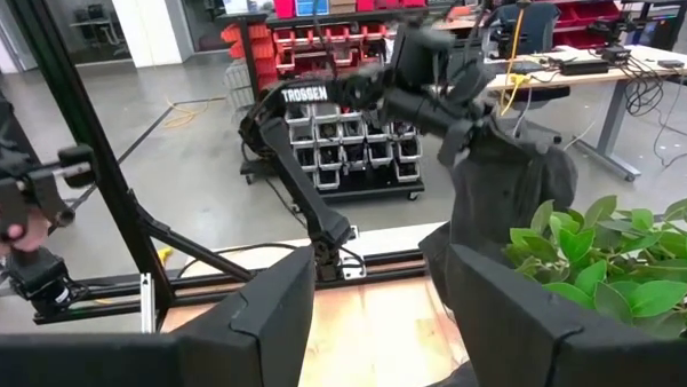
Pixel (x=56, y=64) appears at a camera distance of 54 cm.
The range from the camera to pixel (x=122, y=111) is 487 cm.
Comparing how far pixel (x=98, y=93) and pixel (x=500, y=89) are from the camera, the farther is pixel (x=98, y=93).
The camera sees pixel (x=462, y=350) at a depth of 67 cm.
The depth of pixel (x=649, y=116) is 378 cm.
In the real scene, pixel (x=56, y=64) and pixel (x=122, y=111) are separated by 508 cm, point to point.
